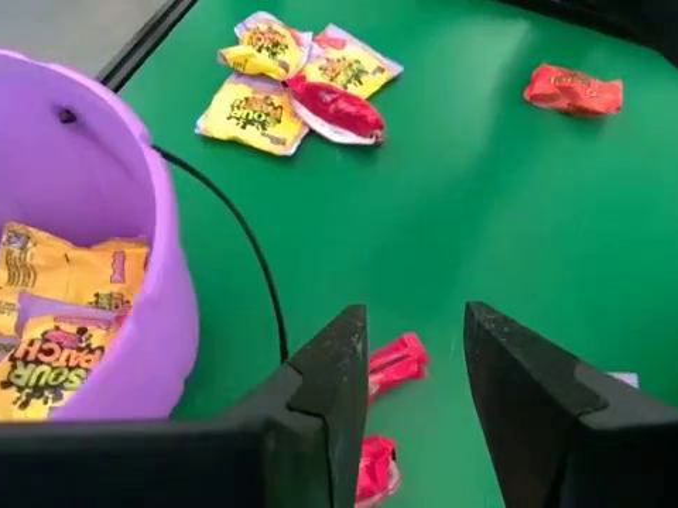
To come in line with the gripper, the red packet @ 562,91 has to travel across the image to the left.
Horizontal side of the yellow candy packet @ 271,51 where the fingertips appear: right
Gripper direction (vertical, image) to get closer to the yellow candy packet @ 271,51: up.
